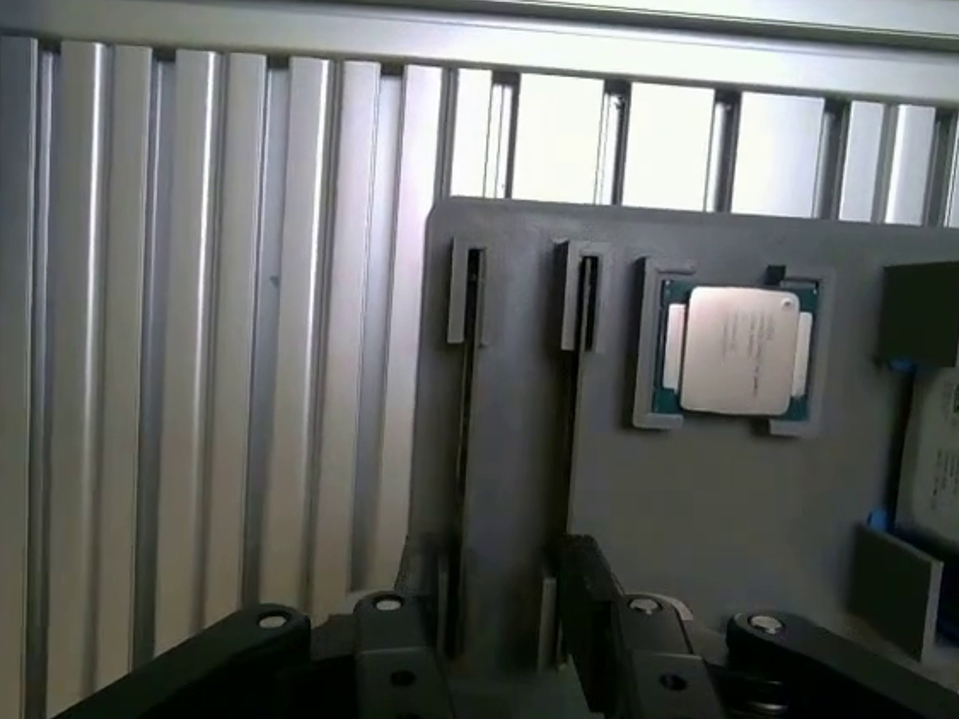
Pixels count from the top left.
Q: Any idea how wide the processor chip at column 741, row 337 is (cm)?
A: around 3.8 cm
Q: From the camera, how far is the processor chip at column 741, row 337 (cm)?
A: around 22.3 cm
